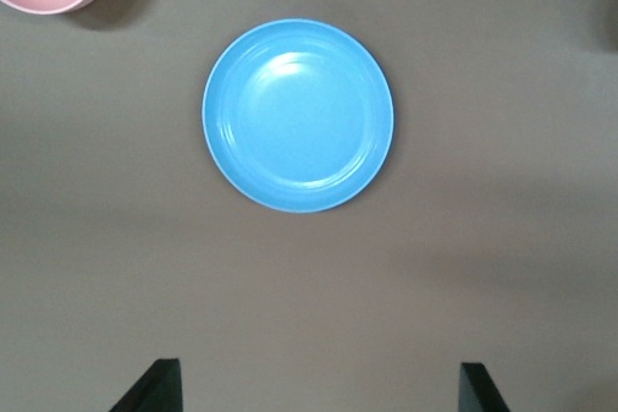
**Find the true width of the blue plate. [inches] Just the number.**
7.8

